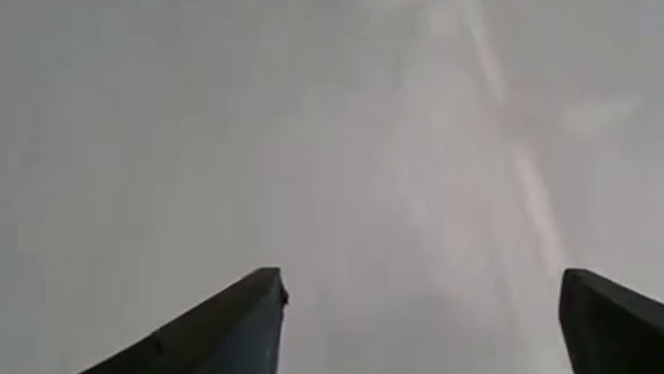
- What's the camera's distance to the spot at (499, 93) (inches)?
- 11.7 inches
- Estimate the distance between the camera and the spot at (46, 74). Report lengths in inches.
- 13.4 inches
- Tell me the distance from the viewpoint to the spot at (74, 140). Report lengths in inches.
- 12.9 inches
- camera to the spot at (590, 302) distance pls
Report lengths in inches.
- 3.5 inches
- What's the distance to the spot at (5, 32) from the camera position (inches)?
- 13.9 inches
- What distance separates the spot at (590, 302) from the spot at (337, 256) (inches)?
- 8.1 inches
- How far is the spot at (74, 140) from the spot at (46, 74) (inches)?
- 1.9 inches
